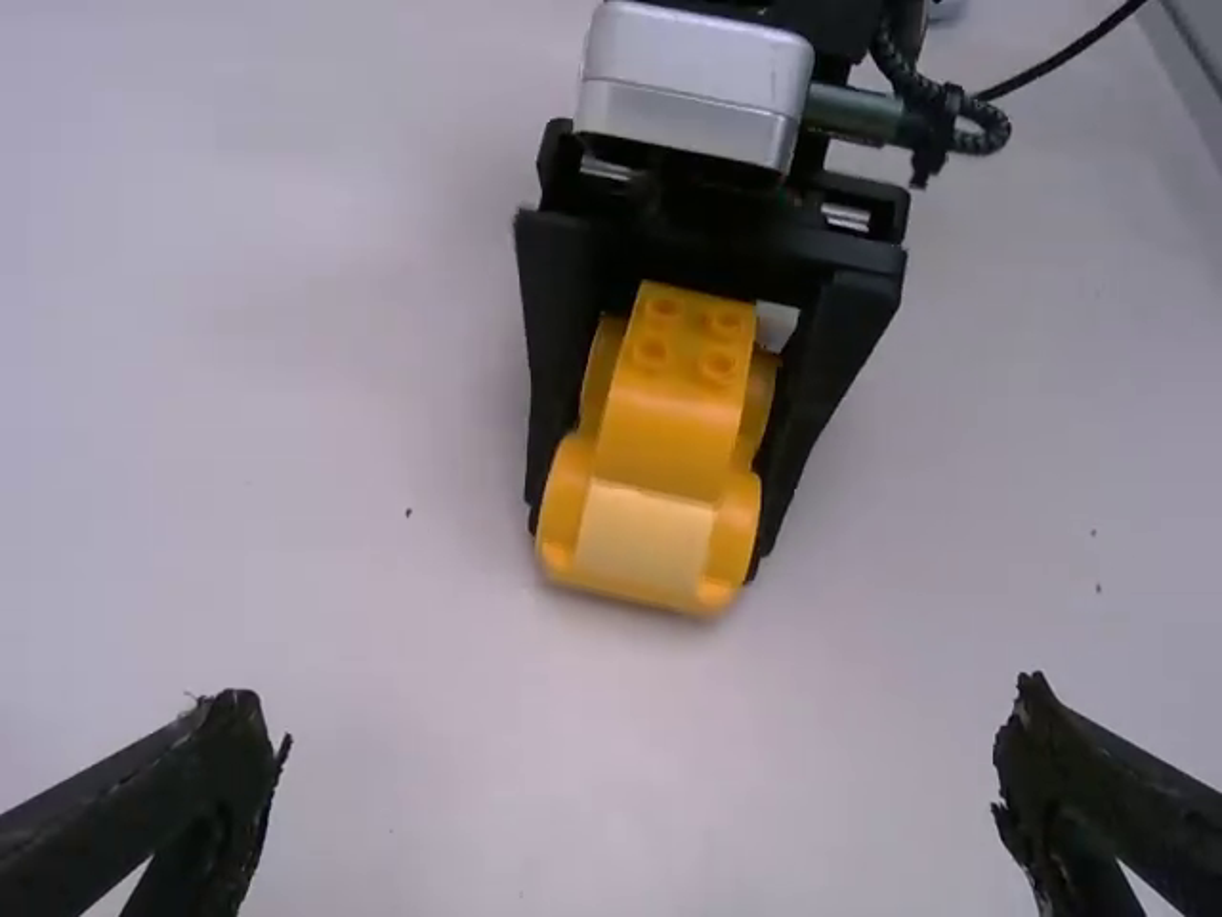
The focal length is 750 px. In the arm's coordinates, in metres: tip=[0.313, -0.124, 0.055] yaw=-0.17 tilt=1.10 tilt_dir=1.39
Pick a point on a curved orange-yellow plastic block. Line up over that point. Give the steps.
Curved orange-yellow plastic block: pixel (652, 497)
Spot straight below the gripper: (620, 862)
Error right in the picture ≈ 0.007 m
Error up in the picture ≈ 0.076 m
Picture right, in the arm's axes = (cos(yaw), sin(yaw)) = (cos(-0.17), sin(-0.17)) = (0.986, -0.169)
Picture up, in the arm's axes = (-sin(yaw), cos(yaw)) = (0.169, 0.986)
Move = error right × picture right + error up × picture up = 0.007 × (0.986, -0.169) + 0.076 × (0.169, 0.986) = (0.020, 0.074) m
New position = tip + move = (0.313, -0.124) + (0.020, 0.074) = (0.333, -0.050) m
Distance to move = √(0.020² + 0.074²) = 0.077 m
Lined up before the move (within 0.02 m)? 0.077 ≥ 0.02, so no
